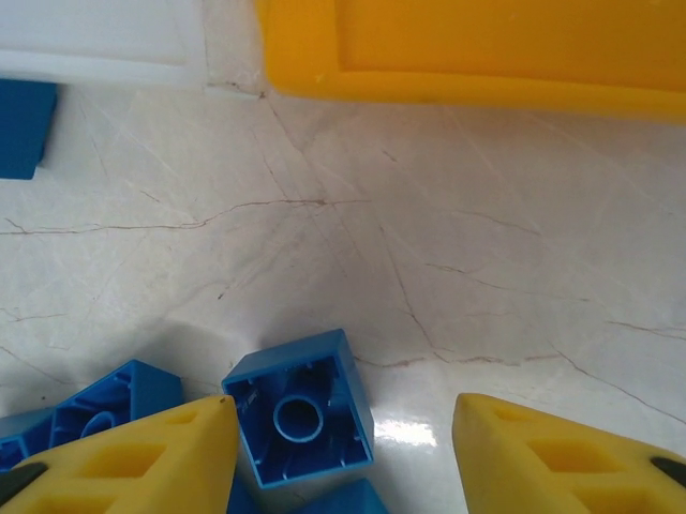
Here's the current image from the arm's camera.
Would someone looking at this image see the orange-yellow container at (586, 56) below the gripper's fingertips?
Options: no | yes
no
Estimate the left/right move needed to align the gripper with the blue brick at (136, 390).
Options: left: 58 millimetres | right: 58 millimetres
left: 58 millimetres
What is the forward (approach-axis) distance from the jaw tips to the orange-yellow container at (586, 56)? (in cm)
1.6 centimetres
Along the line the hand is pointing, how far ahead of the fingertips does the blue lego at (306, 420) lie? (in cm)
1.4 centimetres
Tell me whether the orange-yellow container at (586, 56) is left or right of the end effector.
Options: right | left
right
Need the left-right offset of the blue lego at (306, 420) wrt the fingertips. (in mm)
Left: 10 millimetres
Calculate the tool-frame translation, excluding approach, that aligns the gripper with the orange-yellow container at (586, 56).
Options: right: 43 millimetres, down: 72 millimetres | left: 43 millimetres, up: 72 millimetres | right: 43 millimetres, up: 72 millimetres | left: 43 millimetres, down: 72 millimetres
right: 43 millimetres, up: 72 millimetres
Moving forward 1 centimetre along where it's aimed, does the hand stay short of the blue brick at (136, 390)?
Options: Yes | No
Yes
